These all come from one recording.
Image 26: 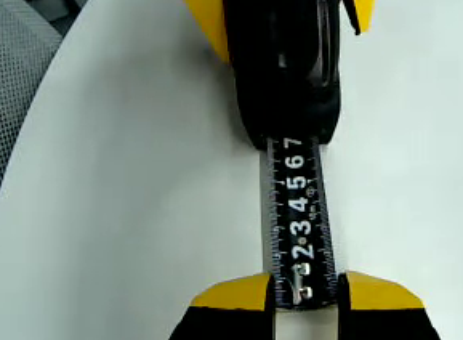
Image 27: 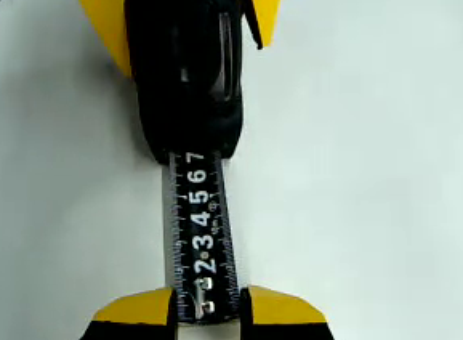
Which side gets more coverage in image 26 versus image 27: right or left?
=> left
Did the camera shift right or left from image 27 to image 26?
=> left
